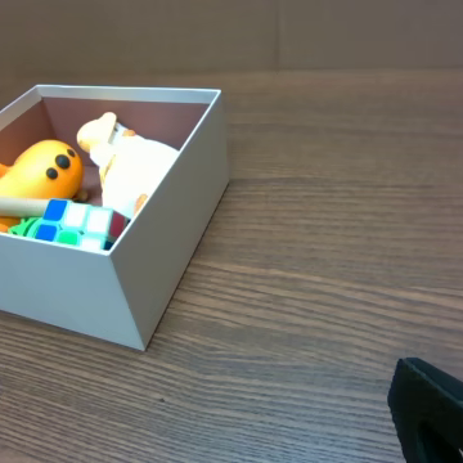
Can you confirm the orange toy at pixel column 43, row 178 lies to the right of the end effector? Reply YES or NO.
NO
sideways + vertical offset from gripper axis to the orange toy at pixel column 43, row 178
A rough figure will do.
0.12 m left, 0.03 m down.
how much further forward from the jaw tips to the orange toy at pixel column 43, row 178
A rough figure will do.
0.26 m.
